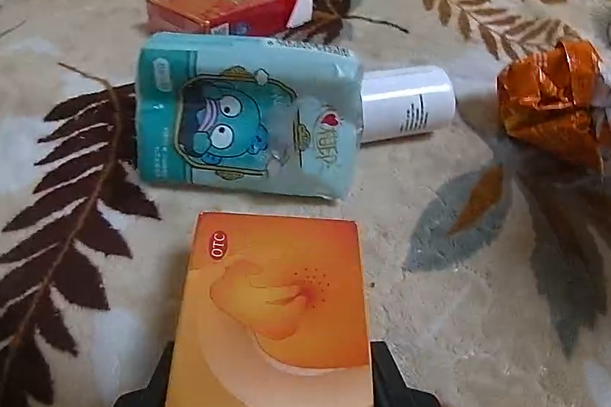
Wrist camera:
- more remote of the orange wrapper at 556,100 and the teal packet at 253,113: the orange wrapper
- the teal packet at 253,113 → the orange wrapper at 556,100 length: 5.7 inches
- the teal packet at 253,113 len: 3.1 inches
